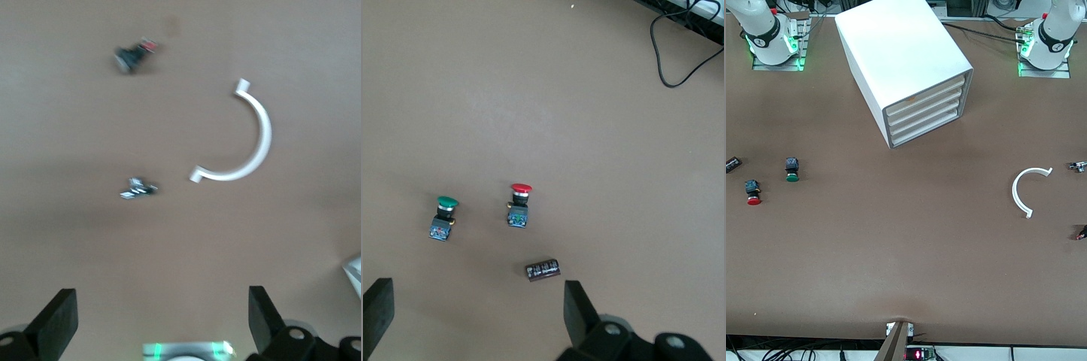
fingertips → the red button at <520, 205> (centimetres) = 38
